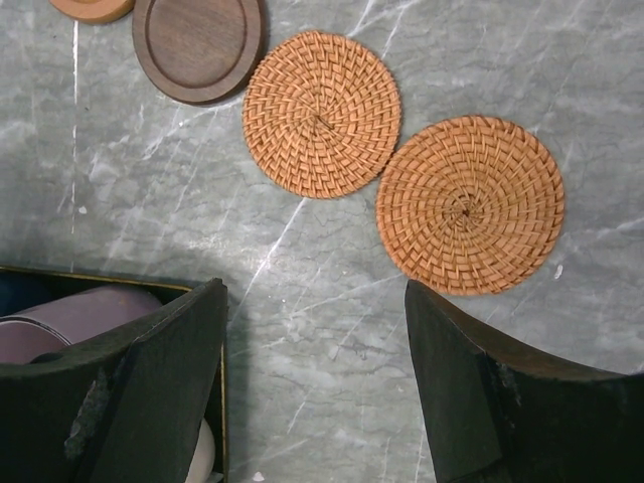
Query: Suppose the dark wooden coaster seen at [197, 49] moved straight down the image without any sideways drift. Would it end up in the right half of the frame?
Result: no
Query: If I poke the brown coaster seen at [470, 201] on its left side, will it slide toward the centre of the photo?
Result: no
